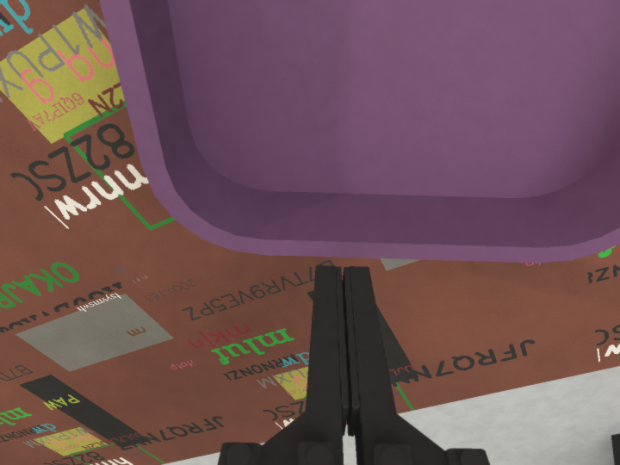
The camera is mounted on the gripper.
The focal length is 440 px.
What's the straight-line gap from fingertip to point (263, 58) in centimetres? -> 6.6 centimetres.
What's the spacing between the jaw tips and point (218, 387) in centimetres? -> 12.5 centimetres.
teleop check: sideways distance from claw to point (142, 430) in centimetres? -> 10.7 centimetres to the left.
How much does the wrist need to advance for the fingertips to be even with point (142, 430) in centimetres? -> 2.9 centimetres.
